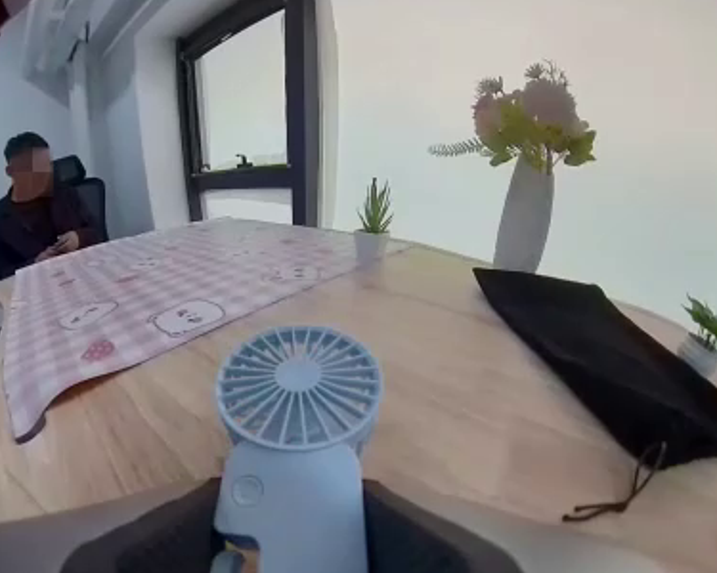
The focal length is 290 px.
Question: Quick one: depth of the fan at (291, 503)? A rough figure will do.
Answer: About 7 cm

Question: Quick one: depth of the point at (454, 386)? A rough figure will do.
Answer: About 22 cm

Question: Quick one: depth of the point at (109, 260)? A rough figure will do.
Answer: About 50 cm

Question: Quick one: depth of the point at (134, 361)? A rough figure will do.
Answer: About 20 cm

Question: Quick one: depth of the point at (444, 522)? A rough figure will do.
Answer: About 6 cm

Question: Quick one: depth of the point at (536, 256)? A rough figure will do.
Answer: About 43 cm

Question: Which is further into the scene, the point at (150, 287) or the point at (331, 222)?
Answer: The point at (331, 222)

